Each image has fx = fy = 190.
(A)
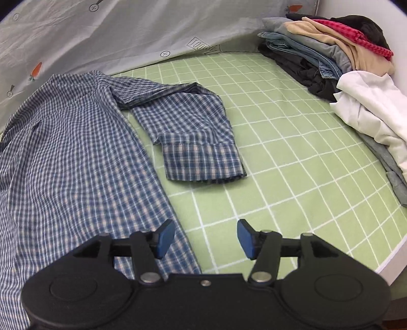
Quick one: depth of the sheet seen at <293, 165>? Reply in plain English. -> Roughly 9.2in.
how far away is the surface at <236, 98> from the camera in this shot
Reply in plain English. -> It's roughly 12.9in from the lens.
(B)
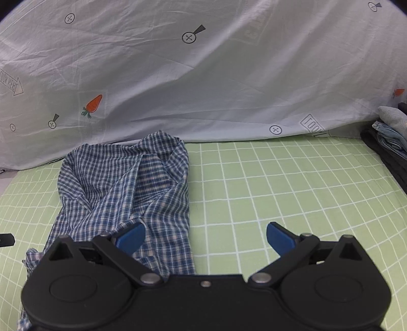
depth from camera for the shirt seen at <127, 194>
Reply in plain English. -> Somewhere near 8.5in.
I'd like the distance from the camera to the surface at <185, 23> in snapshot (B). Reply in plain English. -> 11.0in.
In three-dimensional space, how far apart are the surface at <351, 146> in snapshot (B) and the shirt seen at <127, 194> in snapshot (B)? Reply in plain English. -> Approximately 20.4in.
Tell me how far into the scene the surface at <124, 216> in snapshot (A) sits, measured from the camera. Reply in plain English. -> I'd say 7.5in.
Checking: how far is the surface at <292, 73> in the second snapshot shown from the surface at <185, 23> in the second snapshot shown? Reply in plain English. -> ~9.8in
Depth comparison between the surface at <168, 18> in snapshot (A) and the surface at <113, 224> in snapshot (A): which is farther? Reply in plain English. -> The surface at <168, 18> in snapshot (A) is deeper.
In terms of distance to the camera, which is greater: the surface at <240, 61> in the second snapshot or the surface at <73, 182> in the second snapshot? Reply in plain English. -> That's the surface at <240, 61> in the second snapshot.
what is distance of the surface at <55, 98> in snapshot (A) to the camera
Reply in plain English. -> Depth: 13.3in.
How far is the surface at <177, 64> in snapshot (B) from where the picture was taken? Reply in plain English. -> Its depth is about 13.4in.
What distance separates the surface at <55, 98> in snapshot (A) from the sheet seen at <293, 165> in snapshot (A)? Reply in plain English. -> That's roughly 21.7in.
